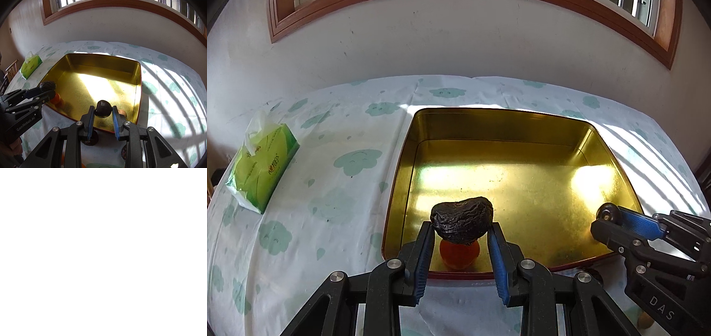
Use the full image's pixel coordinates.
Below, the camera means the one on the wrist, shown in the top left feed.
Question: Given the wrinkled fruit at pixel (47, 85) and the smooth dark round fruit at pixel (103, 109), return the one closer to the camera. Answer in a sentence.
Answer: It looks like the smooth dark round fruit is nearer.

Question: Say which is nearer to the lens: the point at (149, 63) or the point at (160, 78). Tell me briefly.
Answer: Should be the point at (160, 78).

Question: Which one is more distant from the lens: the point at (44, 65) or the point at (59, 119)? Answer in a sentence.
Answer: My answer is the point at (44, 65).

Question: Of the point at (162, 43) and the point at (161, 118), which has the smaller depth? Tell me briefly.
Answer: The point at (161, 118), by the look of it.

